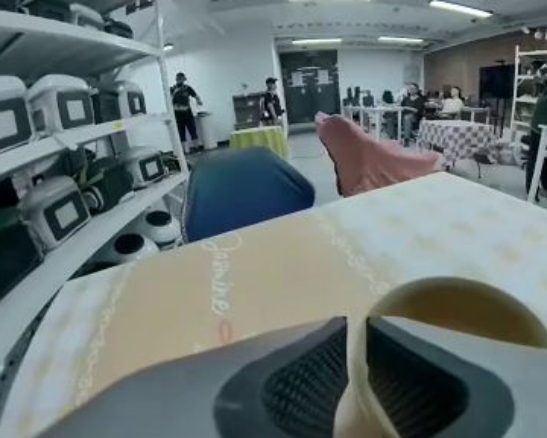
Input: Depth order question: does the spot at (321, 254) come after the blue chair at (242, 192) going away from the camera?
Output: nope
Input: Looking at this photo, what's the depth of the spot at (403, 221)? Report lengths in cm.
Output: around 29.8 centimetres
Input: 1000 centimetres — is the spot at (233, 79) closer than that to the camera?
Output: yep
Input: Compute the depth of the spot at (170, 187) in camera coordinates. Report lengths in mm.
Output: around 1531 millimetres
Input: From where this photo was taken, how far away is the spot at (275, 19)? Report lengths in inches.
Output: around 155.2 inches
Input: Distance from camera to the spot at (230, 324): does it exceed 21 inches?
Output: nope
